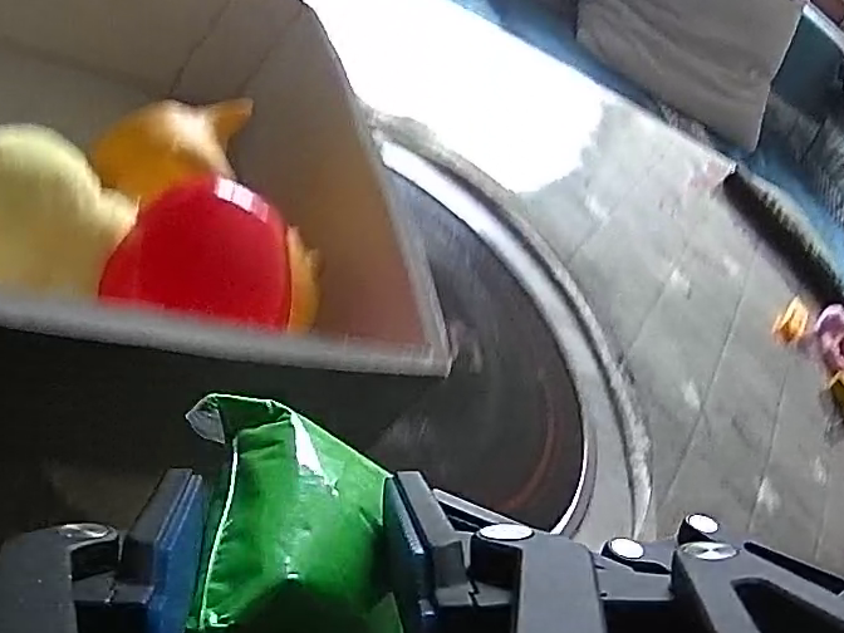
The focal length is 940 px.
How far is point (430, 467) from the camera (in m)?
0.341
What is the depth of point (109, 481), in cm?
26.1
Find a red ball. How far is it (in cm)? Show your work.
Position in the image: (207, 251)
Edge pixels: (128, 234), (293, 263)
Span in pixels = sqrt((293 - 128)**2 + (263 - 234)**2) = 168 px
Actual span ~ 4.6 cm
Depth = focal length * actual span / span in pixels = 940 * 4.6 / 168 = 25.7 cm
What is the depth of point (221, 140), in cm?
32.2
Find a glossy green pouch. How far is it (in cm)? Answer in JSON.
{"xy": [293, 546], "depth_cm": 13.4}
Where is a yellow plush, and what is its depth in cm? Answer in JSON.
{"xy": [10, 220], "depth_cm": 23.5}
